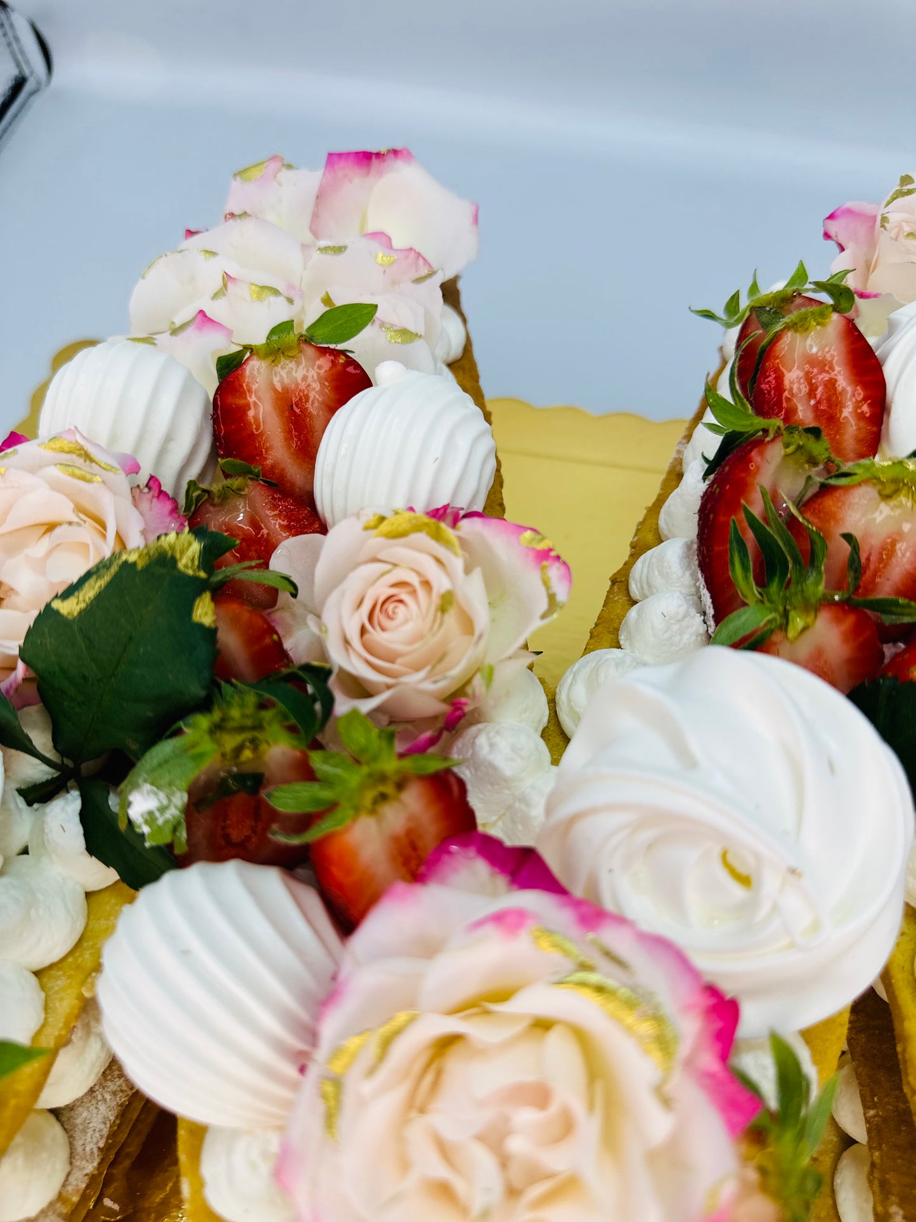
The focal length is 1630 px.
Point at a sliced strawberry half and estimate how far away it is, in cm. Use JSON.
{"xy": [373, 814], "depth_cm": 24.8}
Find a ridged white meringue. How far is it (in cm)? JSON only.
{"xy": [219, 991], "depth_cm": 23.9}
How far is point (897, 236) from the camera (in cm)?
35.9
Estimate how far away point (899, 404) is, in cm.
31.5
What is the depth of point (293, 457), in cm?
32.5
